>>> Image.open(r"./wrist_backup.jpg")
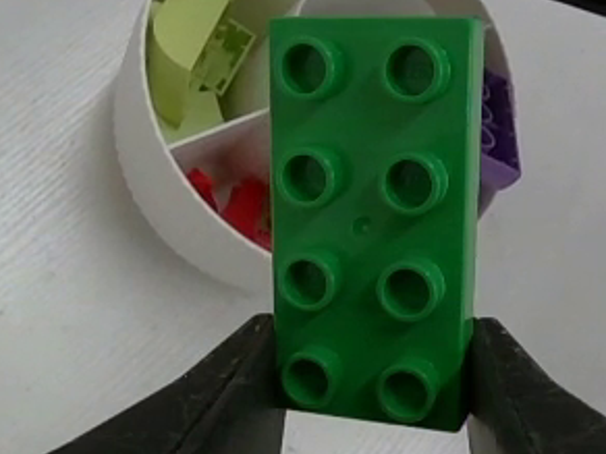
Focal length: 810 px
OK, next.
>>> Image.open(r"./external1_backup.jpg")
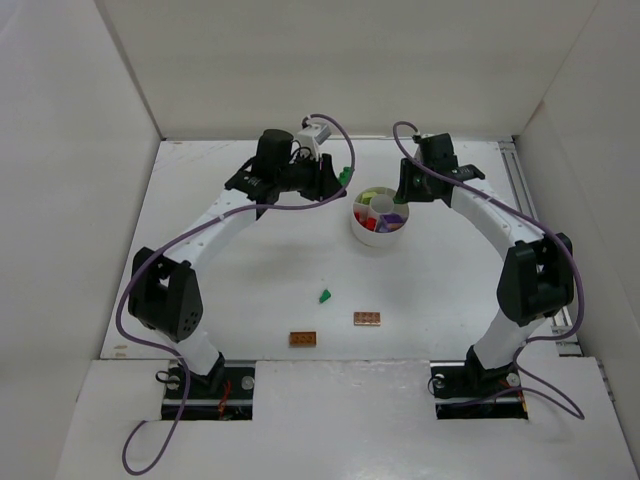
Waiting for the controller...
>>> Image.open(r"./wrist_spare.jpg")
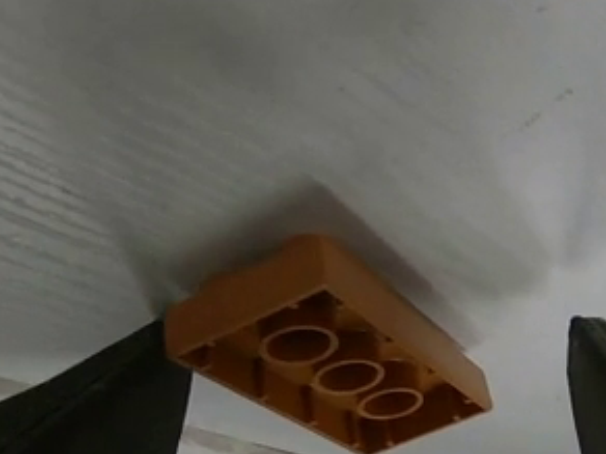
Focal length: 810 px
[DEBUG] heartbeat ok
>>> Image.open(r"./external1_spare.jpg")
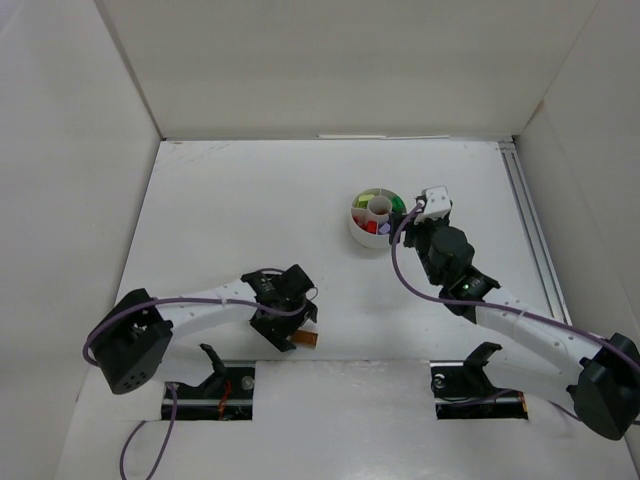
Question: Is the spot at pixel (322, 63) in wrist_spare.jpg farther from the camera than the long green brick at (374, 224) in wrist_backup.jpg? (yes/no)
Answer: no

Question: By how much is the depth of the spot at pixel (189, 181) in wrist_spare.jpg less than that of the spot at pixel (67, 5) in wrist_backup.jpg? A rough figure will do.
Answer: 24 centimetres

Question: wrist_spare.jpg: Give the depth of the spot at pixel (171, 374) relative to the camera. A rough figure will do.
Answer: around 14 centimetres

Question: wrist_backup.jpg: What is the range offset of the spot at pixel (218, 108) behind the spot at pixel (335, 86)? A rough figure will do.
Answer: around 19 centimetres

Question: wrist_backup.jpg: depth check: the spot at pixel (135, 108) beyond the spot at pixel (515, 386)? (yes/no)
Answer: yes

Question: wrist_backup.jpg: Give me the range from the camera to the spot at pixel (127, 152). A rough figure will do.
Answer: around 31 centimetres

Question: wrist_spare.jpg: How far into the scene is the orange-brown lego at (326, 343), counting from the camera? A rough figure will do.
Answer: around 14 centimetres

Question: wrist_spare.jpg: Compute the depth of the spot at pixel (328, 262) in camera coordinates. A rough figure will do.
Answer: around 13 centimetres

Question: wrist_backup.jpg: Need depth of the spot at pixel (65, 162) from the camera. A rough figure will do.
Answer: around 35 centimetres

